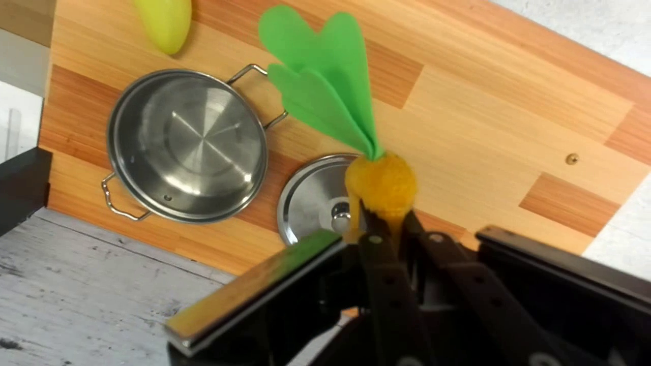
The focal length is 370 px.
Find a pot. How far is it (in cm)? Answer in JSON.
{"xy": [203, 137], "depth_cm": 26.0}
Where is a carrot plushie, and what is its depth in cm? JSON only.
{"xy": [384, 183], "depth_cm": 15.3}
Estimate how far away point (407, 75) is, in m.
0.24
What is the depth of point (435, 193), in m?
0.27
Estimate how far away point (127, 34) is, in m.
0.24
